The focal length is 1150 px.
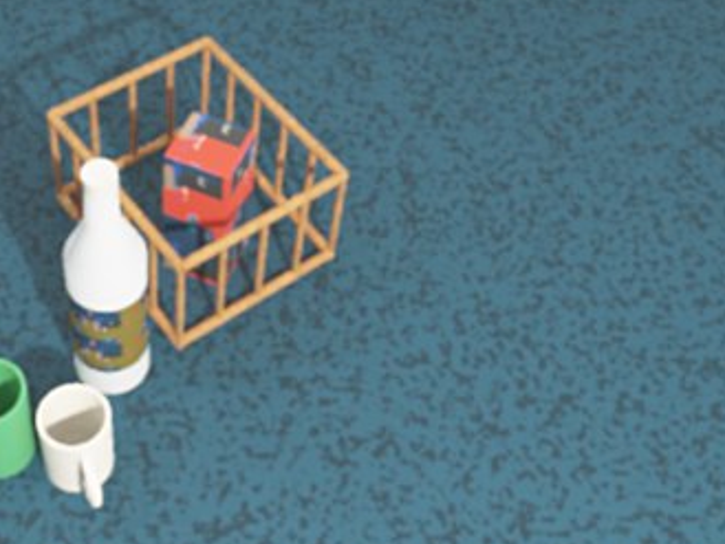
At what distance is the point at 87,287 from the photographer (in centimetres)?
101.9

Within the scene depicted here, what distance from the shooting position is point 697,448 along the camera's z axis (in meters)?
1.23

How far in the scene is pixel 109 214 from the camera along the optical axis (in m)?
0.97

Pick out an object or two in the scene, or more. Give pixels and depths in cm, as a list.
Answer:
- box (208, 190): 113.6 cm

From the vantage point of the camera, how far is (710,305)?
52.55 inches

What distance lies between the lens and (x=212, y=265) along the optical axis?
1.23 m

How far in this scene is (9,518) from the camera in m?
1.08
